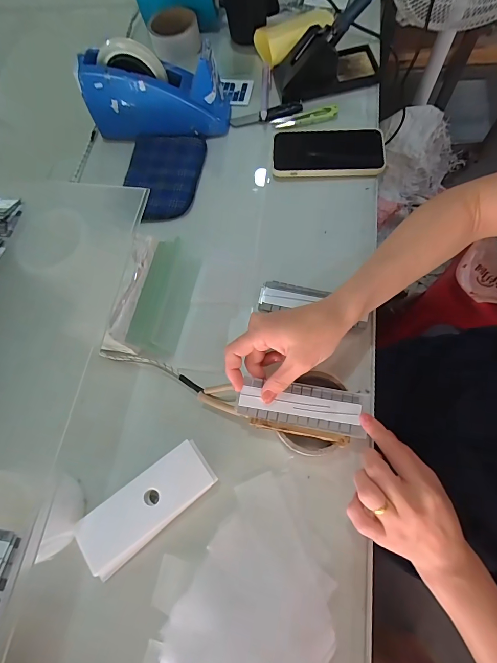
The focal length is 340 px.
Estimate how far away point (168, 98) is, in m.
0.472
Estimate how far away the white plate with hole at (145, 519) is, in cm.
35.4
